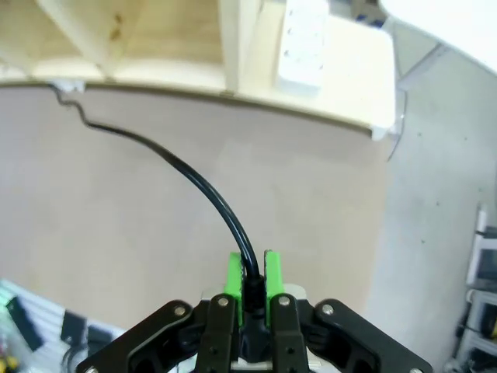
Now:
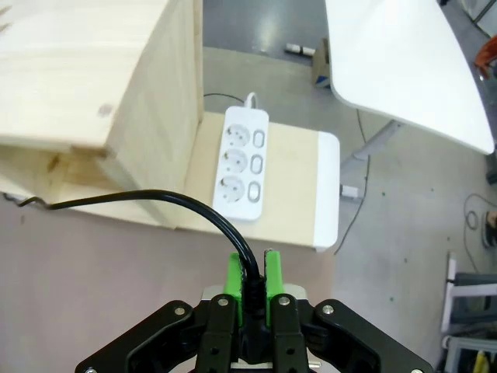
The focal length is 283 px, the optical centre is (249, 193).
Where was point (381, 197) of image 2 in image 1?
[417, 138]
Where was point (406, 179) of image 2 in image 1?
[442, 124]
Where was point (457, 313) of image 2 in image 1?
[484, 267]
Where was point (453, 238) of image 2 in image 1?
[484, 190]
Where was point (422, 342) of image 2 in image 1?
[447, 291]
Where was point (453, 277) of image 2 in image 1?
[482, 230]
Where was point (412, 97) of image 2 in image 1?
[454, 25]
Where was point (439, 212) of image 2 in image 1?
[473, 162]
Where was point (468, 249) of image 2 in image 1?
out of view
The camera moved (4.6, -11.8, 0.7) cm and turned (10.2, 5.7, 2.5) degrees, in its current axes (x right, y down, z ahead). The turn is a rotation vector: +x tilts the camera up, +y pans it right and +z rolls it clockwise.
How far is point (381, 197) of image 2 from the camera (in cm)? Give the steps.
In image 1: (417, 138)
Lens distortion: too large to triangulate
Depth ≈ 149.4 cm
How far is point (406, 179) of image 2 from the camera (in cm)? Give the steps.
In image 1: (442, 124)
Lens distortion: too large to triangulate
Depth ≈ 155.1 cm
